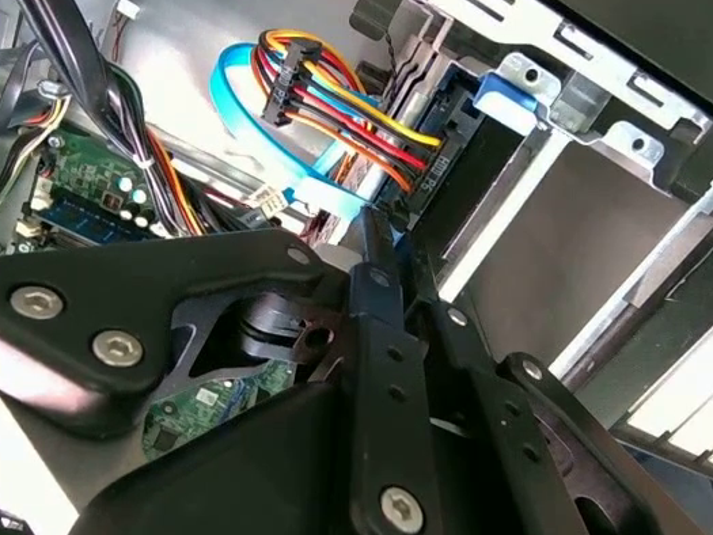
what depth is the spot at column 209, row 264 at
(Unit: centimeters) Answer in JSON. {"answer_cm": 9.5}
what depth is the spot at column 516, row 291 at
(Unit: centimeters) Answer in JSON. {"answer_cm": 26.2}
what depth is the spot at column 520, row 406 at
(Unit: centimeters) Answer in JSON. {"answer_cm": 9.5}
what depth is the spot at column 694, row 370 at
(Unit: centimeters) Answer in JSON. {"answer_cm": 37.1}
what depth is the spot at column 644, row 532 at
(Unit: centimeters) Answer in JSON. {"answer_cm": 8.6}
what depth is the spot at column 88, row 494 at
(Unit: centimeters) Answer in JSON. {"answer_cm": 6.2}
